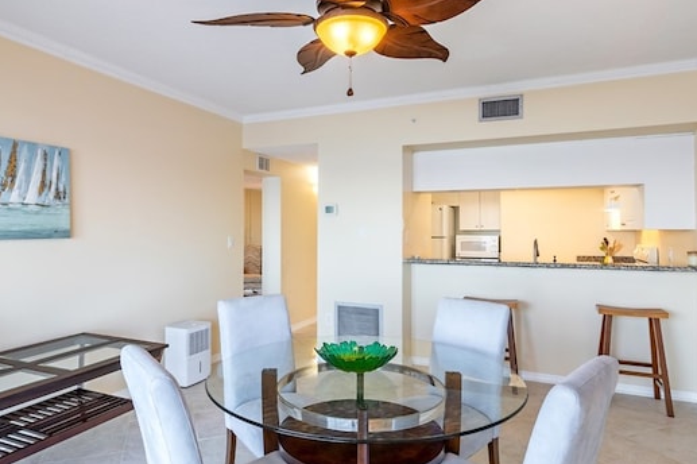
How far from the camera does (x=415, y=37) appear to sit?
2104mm

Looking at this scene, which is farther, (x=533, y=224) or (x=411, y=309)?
(x=533, y=224)

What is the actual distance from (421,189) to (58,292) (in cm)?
319

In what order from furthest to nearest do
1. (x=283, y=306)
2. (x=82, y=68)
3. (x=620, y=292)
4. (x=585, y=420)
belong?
(x=620, y=292)
(x=82, y=68)
(x=283, y=306)
(x=585, y=420)

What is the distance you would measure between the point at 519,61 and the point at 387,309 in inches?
91.1

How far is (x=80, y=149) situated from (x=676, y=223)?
14.9 feet

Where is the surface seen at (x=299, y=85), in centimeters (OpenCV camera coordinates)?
(-41, -123, 387)

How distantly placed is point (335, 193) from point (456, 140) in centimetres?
125

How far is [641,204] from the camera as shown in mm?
3952

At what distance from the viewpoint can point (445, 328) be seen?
8.28 ft

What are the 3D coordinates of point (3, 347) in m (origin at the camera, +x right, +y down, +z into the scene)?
(-2.07, 0.69, 2.67)

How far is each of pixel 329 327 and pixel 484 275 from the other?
1.57 meters

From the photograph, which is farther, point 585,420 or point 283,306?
point 283,306

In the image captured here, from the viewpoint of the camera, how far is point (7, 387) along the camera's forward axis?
213 cm

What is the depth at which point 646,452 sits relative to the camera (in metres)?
2.72

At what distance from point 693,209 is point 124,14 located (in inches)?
166

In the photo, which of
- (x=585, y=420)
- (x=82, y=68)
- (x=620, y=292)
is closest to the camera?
(x=585, y=420)

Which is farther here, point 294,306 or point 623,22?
point 294,306

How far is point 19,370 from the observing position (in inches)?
93.3

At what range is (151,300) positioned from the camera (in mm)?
3777

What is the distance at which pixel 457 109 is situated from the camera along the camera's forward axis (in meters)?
4.06

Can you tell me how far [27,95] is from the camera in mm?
2855

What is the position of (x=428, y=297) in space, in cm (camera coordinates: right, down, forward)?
(76, 63, 439)
